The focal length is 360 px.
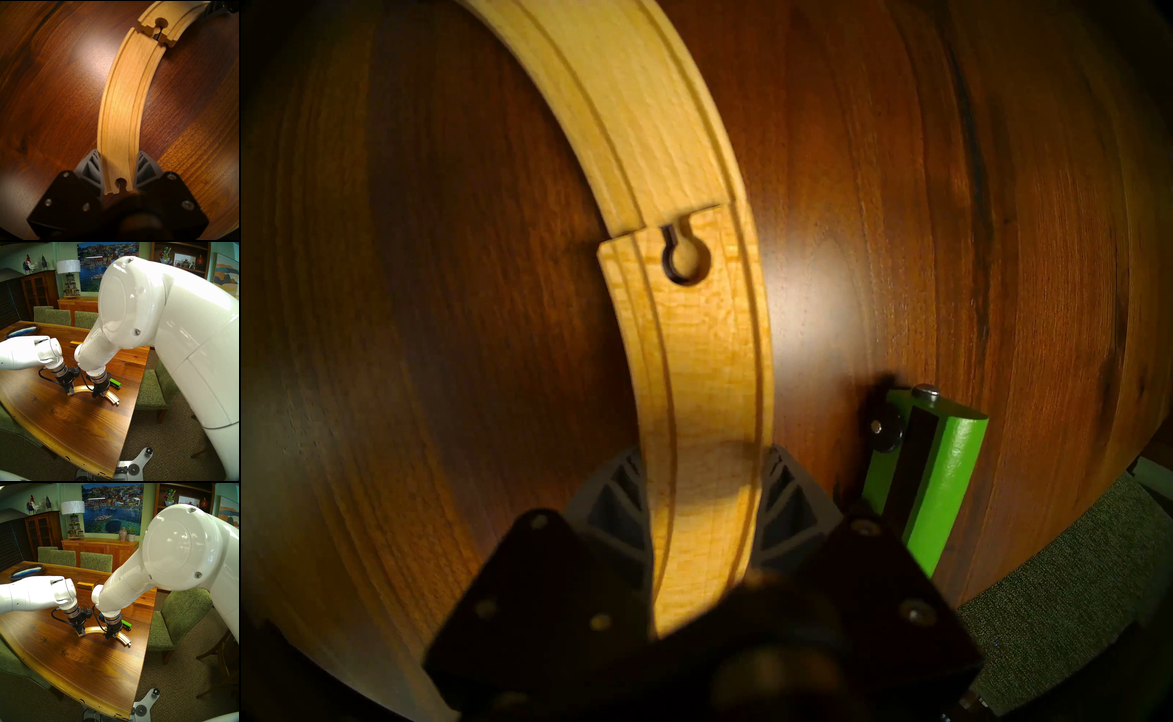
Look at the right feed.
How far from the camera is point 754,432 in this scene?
0.11 metres

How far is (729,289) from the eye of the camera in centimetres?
9.9

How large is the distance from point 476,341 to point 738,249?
0.08 metres

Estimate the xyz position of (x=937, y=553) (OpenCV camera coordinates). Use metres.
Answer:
(0.087, 0.072, 0.115)

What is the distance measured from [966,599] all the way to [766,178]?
0.932ft

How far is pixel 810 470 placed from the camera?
0.14m

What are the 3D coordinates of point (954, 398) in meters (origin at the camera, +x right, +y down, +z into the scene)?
(0.114, 0.018, 0.149)

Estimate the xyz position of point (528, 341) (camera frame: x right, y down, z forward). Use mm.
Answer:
(-52, -5, 105)

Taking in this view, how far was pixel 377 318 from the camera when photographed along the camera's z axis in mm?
93

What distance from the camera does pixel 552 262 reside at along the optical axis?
10.2 cm

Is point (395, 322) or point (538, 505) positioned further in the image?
point (538, 505)

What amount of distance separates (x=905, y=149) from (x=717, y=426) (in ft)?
0.40

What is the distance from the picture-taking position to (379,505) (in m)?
0.10

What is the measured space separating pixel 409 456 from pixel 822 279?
15.3 centimetres

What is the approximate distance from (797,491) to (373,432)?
0.13 m

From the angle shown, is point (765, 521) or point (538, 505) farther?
point (538, 505)

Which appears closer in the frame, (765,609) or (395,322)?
(765,609)

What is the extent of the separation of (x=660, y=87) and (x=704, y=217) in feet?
0.12

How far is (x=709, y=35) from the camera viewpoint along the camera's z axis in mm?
97

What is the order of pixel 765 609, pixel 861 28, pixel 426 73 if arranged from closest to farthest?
pixel 765 609 < pixel 426 73 < pixel 861 28

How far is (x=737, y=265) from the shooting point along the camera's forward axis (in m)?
0.10

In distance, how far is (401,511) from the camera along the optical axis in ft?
0.35

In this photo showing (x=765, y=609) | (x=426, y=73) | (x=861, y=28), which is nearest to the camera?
(x=765, y=609)
